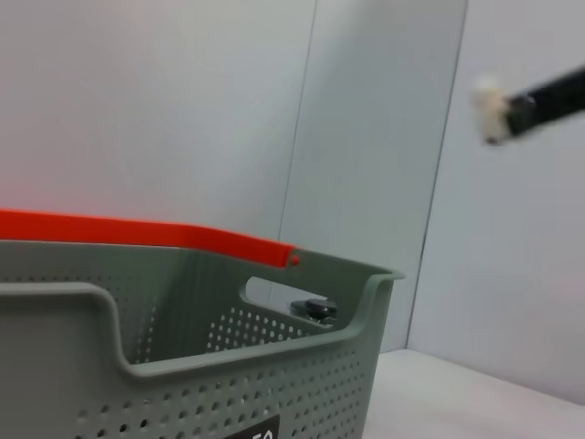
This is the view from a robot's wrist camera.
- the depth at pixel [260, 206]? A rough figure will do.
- 0.67 metres
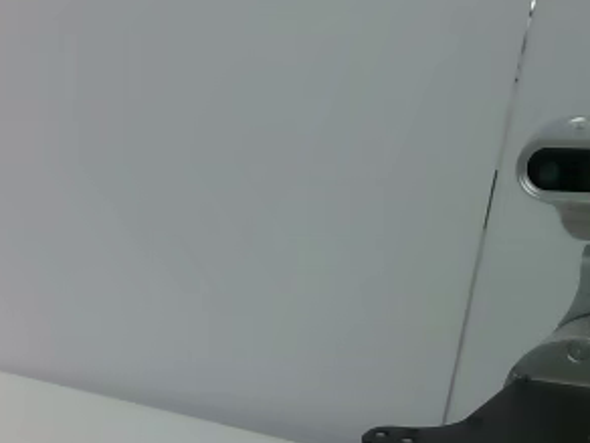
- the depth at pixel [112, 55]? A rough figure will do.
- 0.88 metres
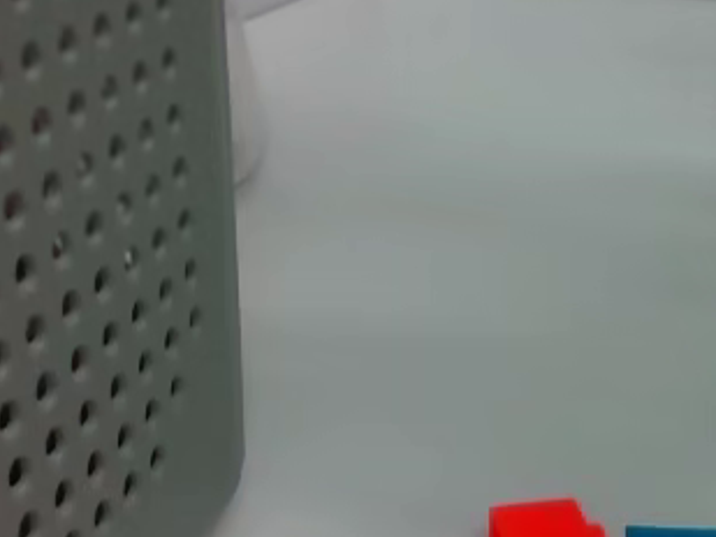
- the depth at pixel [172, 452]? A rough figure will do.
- 0.28 metres
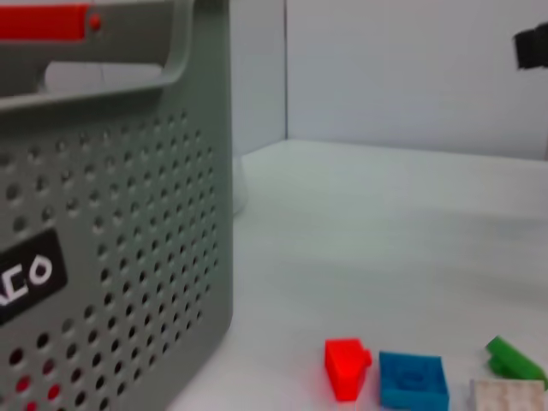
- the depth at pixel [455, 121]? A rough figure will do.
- 0.77 metres
